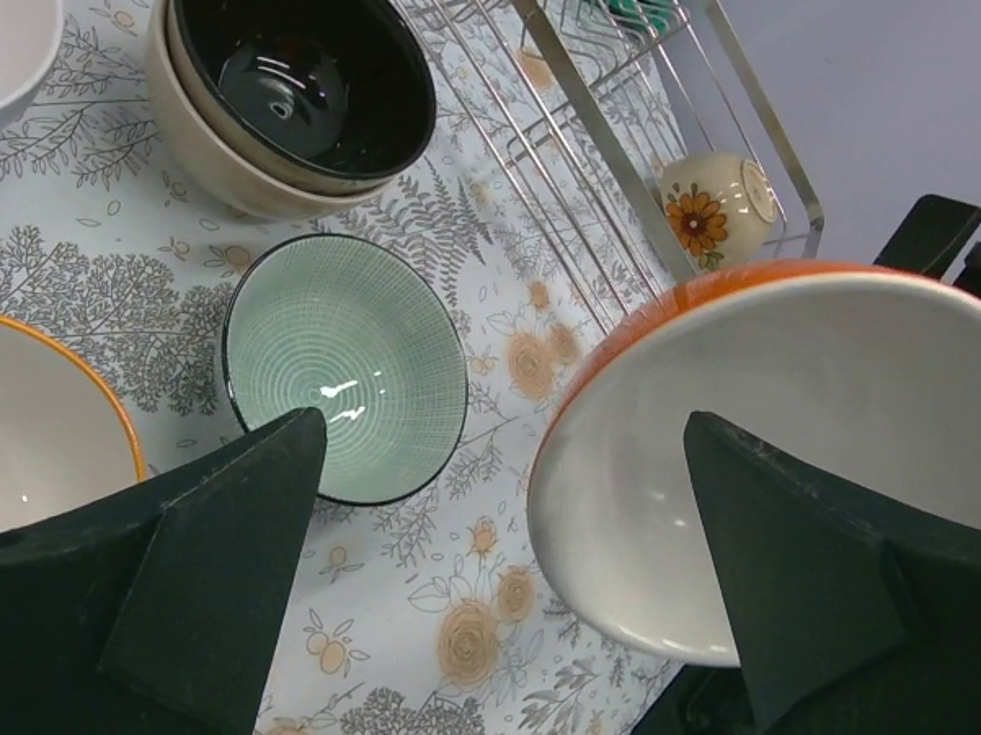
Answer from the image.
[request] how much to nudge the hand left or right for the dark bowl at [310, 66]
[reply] left: 3.6 inches
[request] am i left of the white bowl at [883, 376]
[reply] yes
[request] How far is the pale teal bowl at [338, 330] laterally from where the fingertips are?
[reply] left: 3.0 inches
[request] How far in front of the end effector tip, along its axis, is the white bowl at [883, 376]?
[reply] 0.4 inches
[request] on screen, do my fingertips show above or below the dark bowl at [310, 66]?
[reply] below
